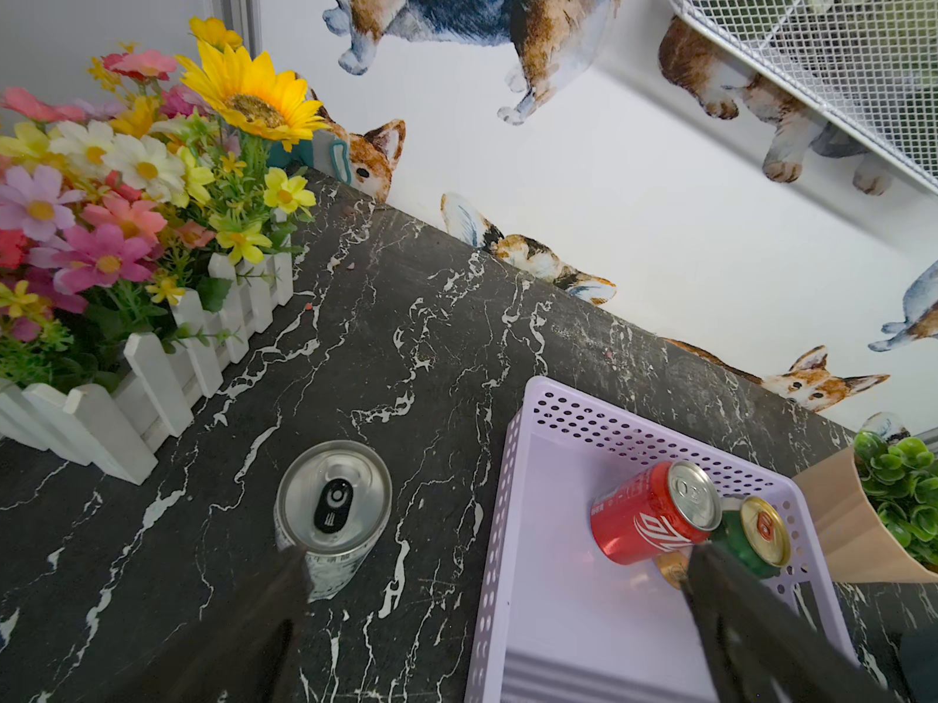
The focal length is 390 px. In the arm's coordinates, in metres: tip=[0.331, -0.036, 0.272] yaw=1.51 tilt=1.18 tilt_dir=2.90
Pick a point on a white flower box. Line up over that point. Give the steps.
White flower box: at (101, 428)
Going straight down, the gripper lands at: (360, 638)
Offset right in the picture ≈ -0.173 m
Offset up in the picture ≈ 0.085 m
Picture right, in the arm's axes = (cos(yaw), sin(yaw)) = (cos(1.51), sin(1.51)) = (0.061, 0.998)
Picture up, in the arm's axes = (-sin(yaw), cos(yaw)) = (-0.998, 0.061)
Move = offset right × picture right + offset up × picture up = -0.173 × (0.061, 0.998) + 0.085 × (-0.998, 0.061) = (-0.095, -0.167) m
Goal = tip + move = (0.331, -0.036) + (-0.095, -0.167) = (0.236, -0.203) m
Length of the move = √((-0.095)² + (-0.167)²) = 0.192 m
Already lined up (within 0.02 m)? 0.192 ≥ 0.02, so no
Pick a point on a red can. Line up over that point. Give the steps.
Red can: at (659, 514)
Going straight down, the gripper lands at: (360, 638)
Offset right in the picture ≈ 0.211 m
Offset up in the picture ≈ 0.079 m
Picture right, in the arm's axes = (cos(yaw), sin(yaw)) = (cos(1.51), sin(1.51)) = (0.061, 0.998)
Picture up, in the arm's axes = (-sin(yaw), cos(yaw)) = (-0.998, 0.061)
Move = offset right × picture right + offset up × picture up = 0.211 × (0.061, 0.998) + 0.079 × (-0.998, 0.061) = (-0.066, 0.215) m
Goal = tip + move = (0.331, -0.036) + (-0.066, 0.215) = (0.265, 0.179) m
Length of the move = √((-0.066)² + 0.215²) = 0.225 m
Already lined up (within 0.02 m)? 0.225 ≥ 0.02, so no
